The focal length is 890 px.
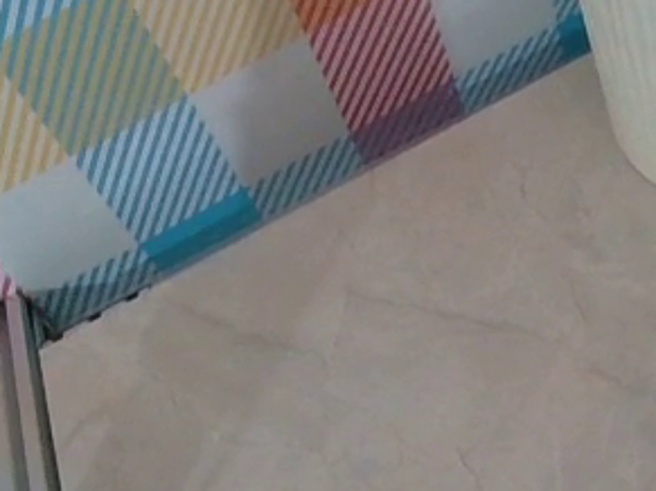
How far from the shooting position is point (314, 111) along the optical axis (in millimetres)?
643

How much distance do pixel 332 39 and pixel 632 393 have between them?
0.32m

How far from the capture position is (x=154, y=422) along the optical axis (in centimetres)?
52.5

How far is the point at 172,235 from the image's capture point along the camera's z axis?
669 millimetres

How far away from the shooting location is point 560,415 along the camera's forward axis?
1.405 ft

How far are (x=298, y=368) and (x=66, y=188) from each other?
0.715ft

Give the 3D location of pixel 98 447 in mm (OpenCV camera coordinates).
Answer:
(-135, 120, 528)

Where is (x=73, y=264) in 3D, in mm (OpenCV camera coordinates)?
(-181, 15, 656)

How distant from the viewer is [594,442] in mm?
411

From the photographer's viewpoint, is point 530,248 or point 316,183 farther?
point 316,183

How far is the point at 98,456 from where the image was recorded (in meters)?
0.52

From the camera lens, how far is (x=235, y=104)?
0.62 metres

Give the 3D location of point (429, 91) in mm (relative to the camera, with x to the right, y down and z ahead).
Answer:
(76, -112, 663)

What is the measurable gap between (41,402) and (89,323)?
0.205 ft

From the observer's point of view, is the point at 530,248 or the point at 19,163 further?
the point at 19,163

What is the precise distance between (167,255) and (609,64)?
13.99 inches

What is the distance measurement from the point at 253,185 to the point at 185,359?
6.46 inches

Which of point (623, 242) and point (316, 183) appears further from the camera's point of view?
point (316, 183)

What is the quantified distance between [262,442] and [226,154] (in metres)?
0.23

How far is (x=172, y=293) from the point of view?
595 mm

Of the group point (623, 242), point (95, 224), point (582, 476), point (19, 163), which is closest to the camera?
point (582, 476)

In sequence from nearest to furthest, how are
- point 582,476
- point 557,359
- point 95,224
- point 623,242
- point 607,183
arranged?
point 582,476
point 557,359
point 623,242
point 607,183
point 95,224

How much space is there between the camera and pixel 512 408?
17.35 inches
